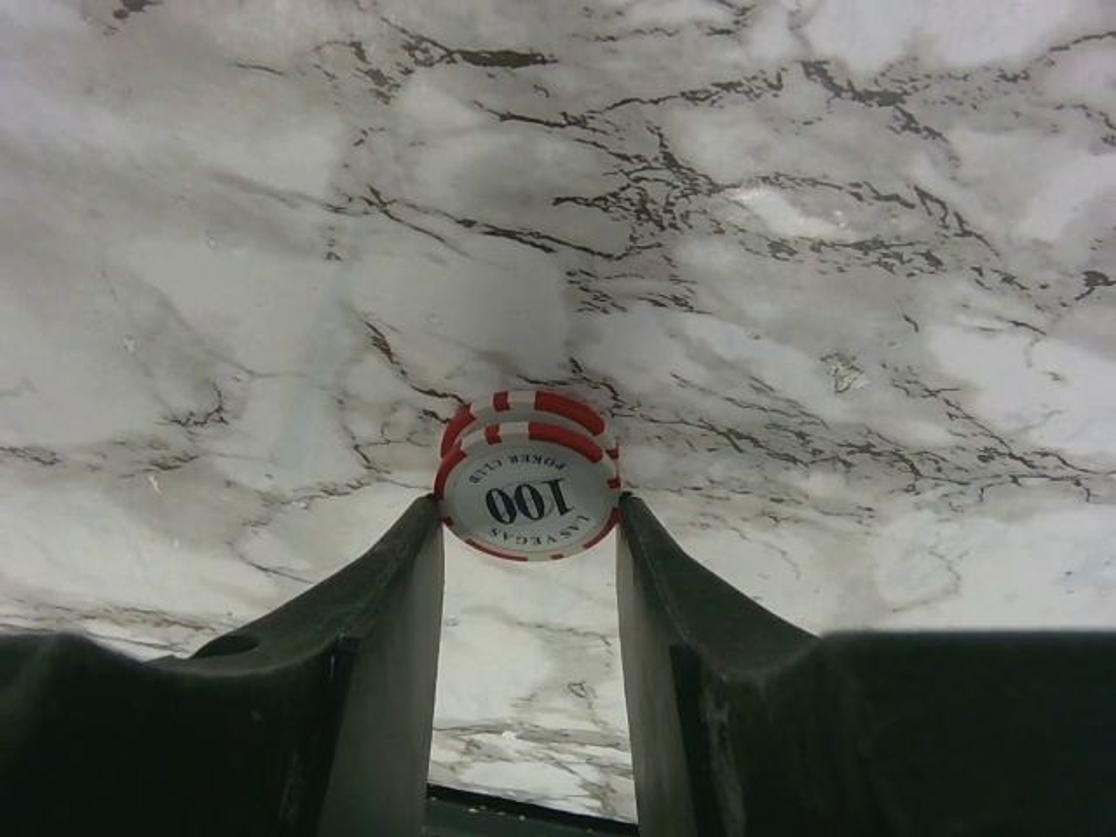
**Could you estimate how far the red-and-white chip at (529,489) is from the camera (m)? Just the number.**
0.138

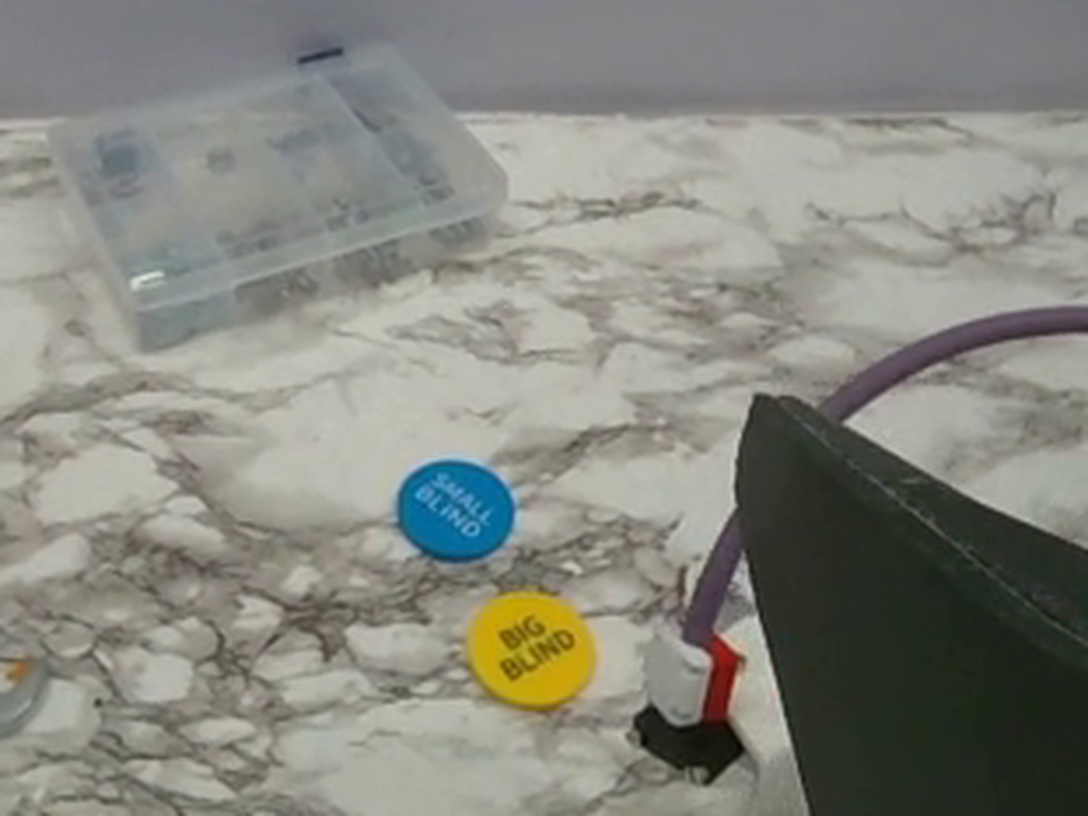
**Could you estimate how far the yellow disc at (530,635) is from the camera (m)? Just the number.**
0.538

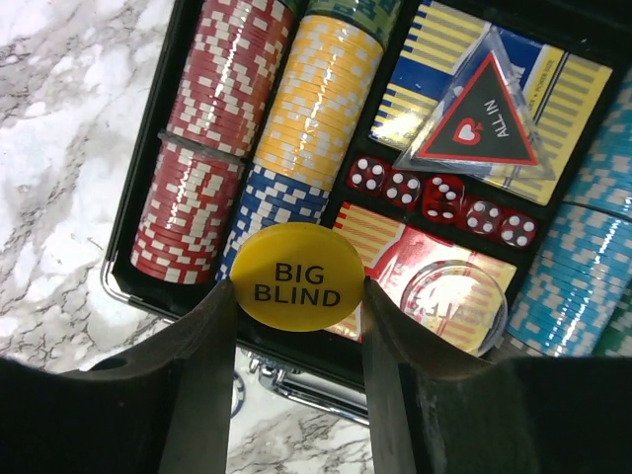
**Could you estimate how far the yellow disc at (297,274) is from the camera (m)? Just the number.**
0.141

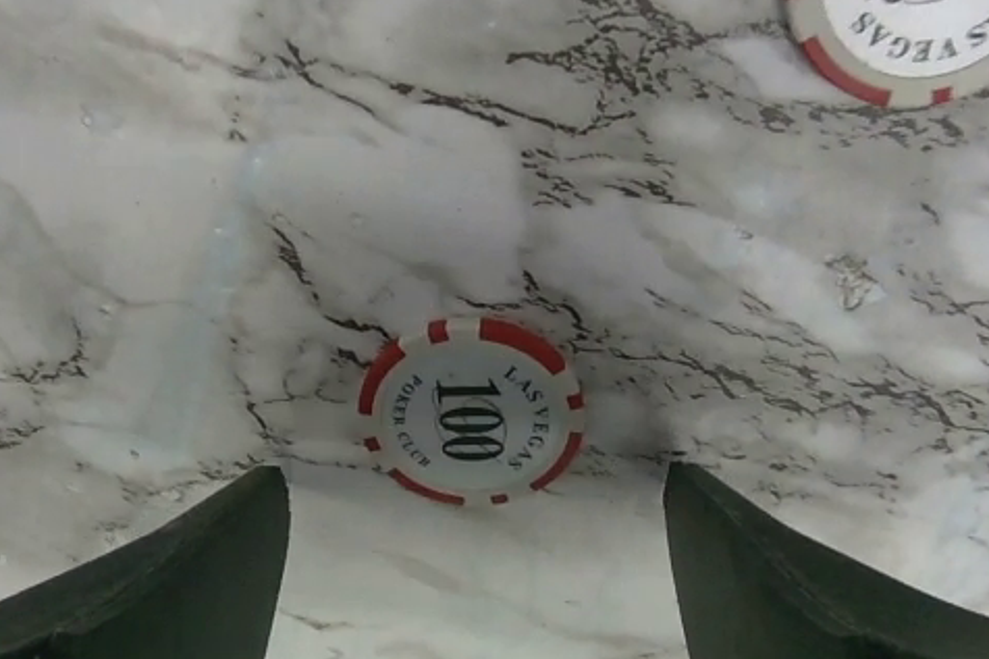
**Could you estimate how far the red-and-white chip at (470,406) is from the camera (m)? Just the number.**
0.146

